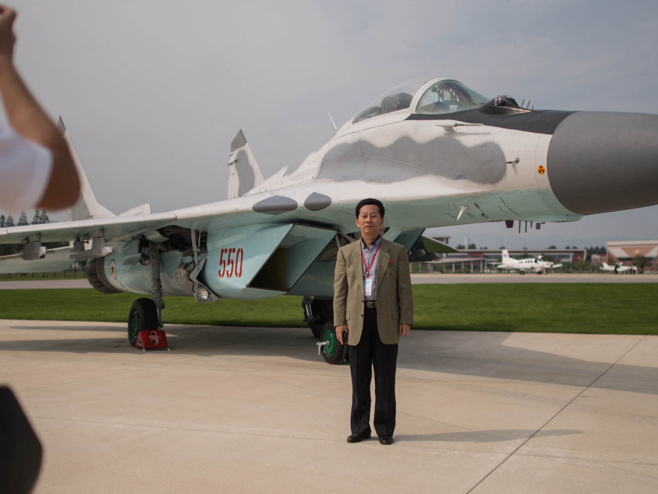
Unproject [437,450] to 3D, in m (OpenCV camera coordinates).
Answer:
(0.72, 1.34, 4.34)

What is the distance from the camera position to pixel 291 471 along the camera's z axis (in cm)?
391

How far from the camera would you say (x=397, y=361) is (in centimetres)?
838

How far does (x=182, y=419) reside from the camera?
523cm

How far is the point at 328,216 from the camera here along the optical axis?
26.3ft

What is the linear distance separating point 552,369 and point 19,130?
7.34 m

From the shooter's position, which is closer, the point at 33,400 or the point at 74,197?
the point at 74,197

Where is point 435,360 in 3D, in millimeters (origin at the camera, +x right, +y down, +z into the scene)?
(1352, 1432, 8320)

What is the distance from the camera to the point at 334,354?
7900 millimetres

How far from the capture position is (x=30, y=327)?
1422cm

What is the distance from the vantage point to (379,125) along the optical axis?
7.41 meters

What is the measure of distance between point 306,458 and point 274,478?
1.41ft

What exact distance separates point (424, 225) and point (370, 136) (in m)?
1.18

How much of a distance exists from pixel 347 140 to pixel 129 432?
429 cm

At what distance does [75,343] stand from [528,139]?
27.3ft

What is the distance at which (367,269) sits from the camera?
4.68 meters

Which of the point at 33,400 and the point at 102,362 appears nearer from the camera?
the point at 33,400

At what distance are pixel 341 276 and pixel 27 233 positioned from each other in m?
6.71

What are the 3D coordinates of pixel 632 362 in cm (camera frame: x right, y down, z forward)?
(370, 141, 799)

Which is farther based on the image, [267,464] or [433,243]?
[433,243]

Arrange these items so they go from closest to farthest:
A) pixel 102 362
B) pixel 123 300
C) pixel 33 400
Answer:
1. pixel 33 400
2. pixel 102 362
3. pixel 123 300

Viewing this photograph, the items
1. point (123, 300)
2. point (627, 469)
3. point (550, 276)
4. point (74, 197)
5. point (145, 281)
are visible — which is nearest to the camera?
point (74, 197)

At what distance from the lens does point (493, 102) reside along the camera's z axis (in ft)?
21.3
